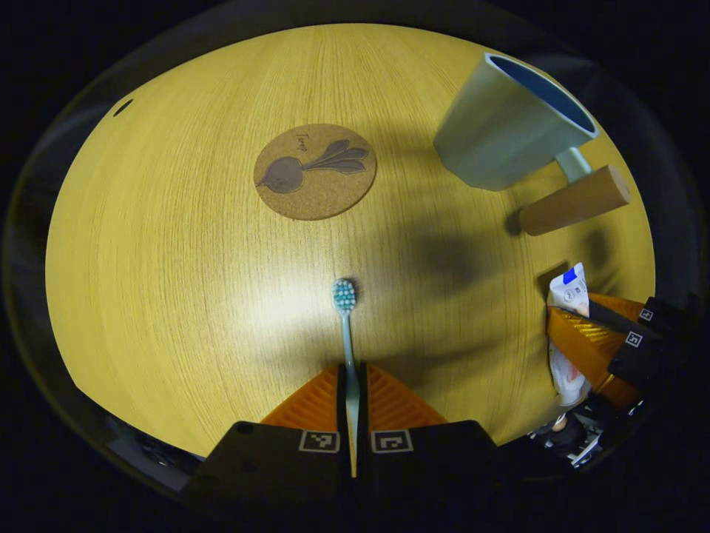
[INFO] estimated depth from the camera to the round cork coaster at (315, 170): 14 cm.
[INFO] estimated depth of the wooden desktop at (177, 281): 13 cm.
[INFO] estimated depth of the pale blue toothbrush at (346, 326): 13 cm.
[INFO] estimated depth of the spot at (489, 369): 14 cm.
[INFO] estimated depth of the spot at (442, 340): 14 cm.
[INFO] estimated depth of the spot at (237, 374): 13 cm.
